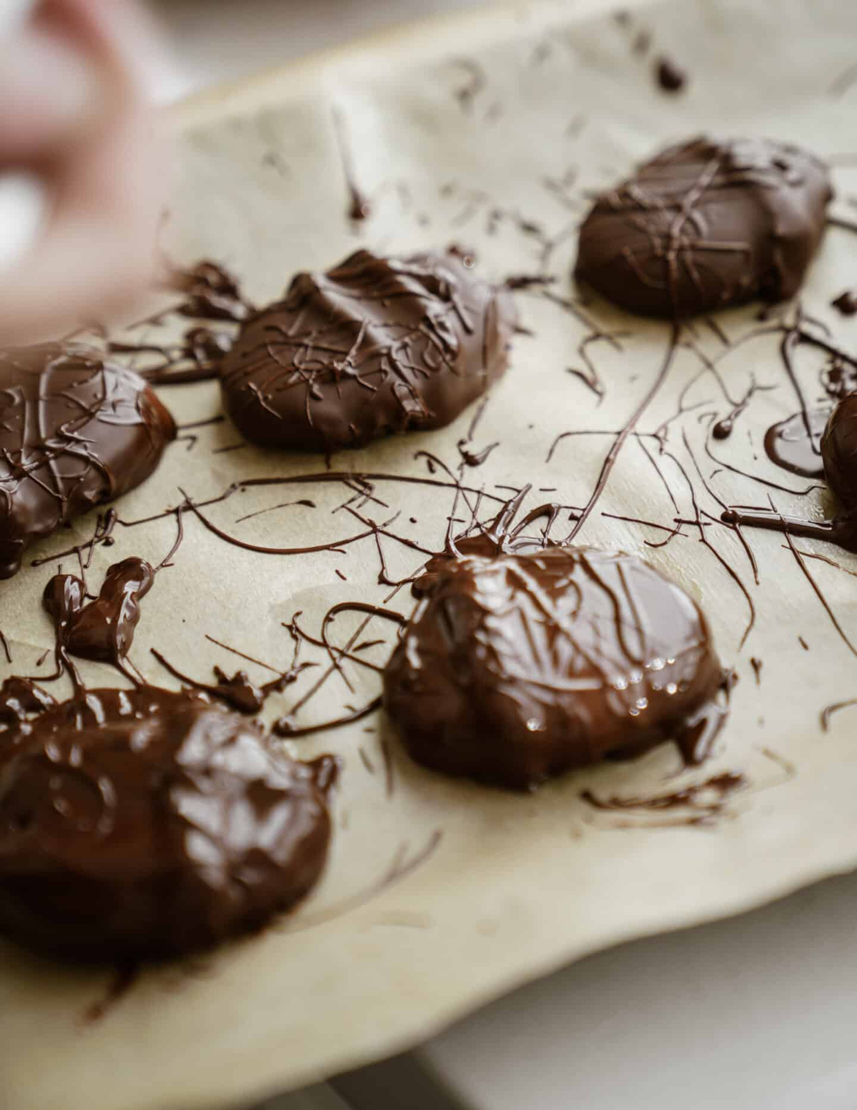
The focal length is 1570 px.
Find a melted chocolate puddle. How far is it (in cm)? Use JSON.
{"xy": [798, 443], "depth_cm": 31.3}
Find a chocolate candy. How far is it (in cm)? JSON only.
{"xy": [550, 667], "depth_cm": 26.2}
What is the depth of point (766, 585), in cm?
28.8
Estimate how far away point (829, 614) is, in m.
0.28
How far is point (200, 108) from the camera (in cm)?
40.1
